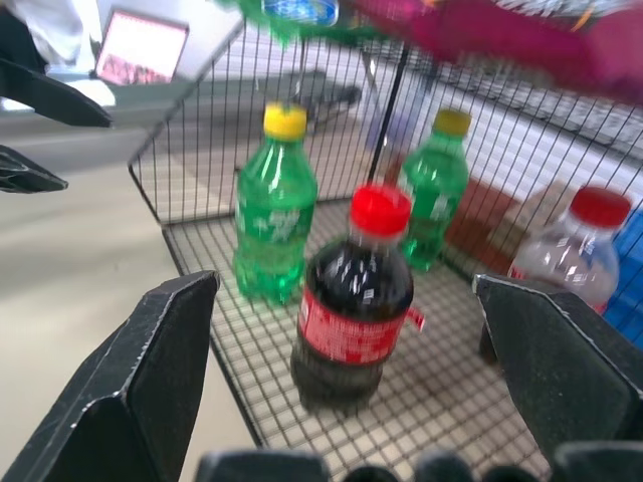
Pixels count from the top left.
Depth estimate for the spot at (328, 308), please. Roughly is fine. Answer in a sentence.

I'd say 0.22 m.

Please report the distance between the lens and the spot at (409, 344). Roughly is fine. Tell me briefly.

Looks like 0.33 m.

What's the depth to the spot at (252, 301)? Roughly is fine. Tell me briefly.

Close to 0.35 m.

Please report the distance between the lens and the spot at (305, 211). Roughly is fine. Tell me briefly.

Roughly 0.30 m.

